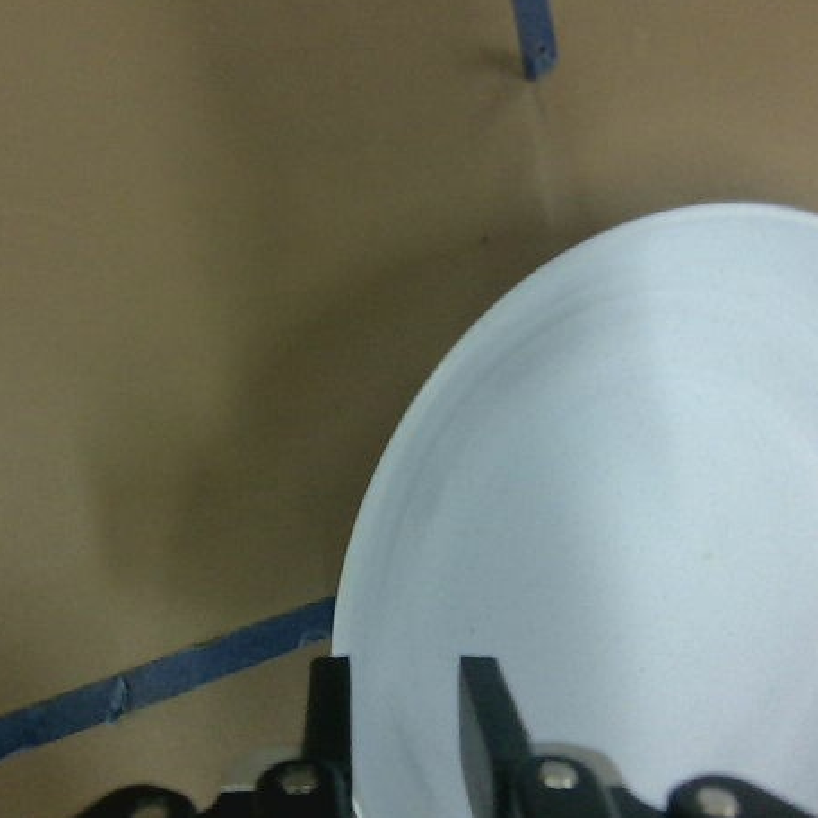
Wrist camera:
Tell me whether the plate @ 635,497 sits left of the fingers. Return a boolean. False
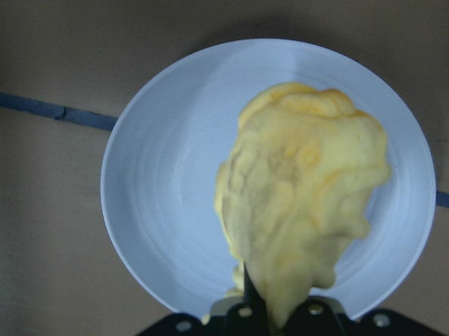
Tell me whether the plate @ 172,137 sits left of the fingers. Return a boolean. True
